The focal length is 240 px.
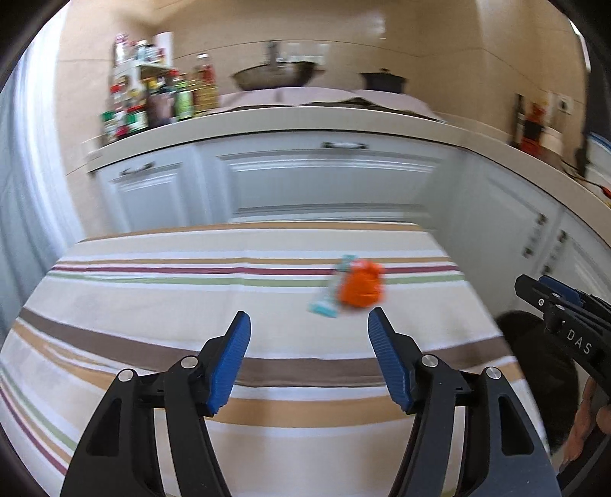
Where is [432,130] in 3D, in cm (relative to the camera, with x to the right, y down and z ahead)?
(35.6, -36.0, 53.3)

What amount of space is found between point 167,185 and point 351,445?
2.312ft

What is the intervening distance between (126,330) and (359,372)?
24.6cm

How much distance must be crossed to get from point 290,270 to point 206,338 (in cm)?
12.8

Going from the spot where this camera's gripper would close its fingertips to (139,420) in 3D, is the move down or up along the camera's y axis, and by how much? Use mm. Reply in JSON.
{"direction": "down", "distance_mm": 21}

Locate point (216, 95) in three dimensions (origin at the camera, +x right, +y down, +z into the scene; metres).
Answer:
(-0.358, -0.627, 0.699)

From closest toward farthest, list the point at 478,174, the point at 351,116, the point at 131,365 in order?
the point at 131,365 → the point at 351,116 → the point at 478,174

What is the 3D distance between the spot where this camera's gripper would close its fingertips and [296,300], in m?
0.114

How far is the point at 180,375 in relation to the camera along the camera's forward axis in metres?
0.065

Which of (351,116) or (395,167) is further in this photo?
(395,167)

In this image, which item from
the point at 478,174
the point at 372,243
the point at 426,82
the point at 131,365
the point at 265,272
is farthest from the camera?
the point at 426,82

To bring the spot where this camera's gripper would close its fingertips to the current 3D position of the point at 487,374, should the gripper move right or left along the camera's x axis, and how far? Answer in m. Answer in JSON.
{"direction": "right", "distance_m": 0.067}

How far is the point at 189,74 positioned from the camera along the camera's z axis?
2.108ft

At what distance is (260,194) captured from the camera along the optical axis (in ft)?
2.083

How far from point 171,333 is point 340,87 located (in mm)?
1158

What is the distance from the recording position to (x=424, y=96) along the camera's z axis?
33.51 inches

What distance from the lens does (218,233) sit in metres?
0.353

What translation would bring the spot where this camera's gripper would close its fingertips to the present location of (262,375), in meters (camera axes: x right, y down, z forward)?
(-0.038, 0.063, 0.043)

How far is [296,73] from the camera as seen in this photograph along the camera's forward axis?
0.594m

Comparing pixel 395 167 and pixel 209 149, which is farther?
pixel 395 167

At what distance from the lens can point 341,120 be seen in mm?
514

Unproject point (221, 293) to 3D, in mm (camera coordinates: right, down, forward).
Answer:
(-98, 42, 248)

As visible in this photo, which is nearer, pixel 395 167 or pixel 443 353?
pixel 443 353

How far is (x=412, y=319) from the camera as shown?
21.8 cm

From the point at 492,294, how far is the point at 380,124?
1.904 ft

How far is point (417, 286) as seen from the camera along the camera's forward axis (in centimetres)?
25.7

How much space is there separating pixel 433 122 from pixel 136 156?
2.795 feet
